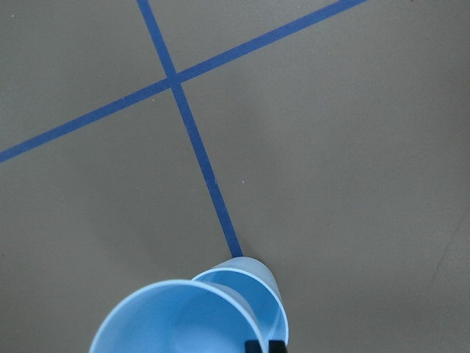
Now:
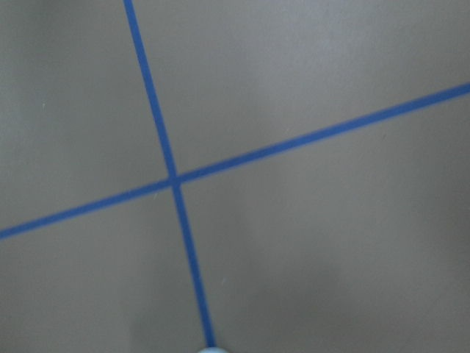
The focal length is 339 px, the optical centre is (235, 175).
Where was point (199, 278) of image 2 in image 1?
[214, 183]
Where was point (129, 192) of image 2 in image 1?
[124, 98]
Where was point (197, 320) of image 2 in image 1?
[217, 229]
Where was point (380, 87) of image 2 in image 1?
out of view
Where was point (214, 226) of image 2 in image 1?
[225, 123]
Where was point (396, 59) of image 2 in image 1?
out of view
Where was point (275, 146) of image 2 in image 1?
[286, 22]
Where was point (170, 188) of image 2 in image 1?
[169, 88]
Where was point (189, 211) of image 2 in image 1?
[194, 110]
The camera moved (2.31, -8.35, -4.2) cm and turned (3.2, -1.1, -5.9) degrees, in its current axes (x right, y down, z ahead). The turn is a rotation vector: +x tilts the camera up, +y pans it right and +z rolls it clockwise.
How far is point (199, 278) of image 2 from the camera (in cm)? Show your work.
Match in image 1: (214, 183)
Lens distortion: small
Without the rotation = (214, 183) rotated by (-3.2, 1.1, 5.9) degrees = (219, 200)
Disparity in y = 200 - 278 = -78 px
Pixels from centre = 200 - 175 = 25 px
Depth = (focal length * move down - pixels from centre * move ahead) / disparity = (339 * (-8.35) - 25 * (-4.2)) / (-78) = (-2830.65 - (-105)) / (-78) = -2725.65 / (-78) = 34.9 cm
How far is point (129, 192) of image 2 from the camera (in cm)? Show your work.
Match in image 1: (124, 98)
Lens distortion: small
Without the rotation = (124, 98) rotated by (-3.2, 1.1, 5.9) degrees = (140, 108)
Disparity in y = 108 - 192 = -84 px
Pixels from centre = 108 - 175 = -67 px
Depth = (focal length * move down - pixels from centre * move ahead) / disparity = (339 * (-8.35) - (-67) * (-4.2)) / (-84) = (-2830.65 - 281.4) / (-84) = -3112.05 / (-84) = 37.0 cm
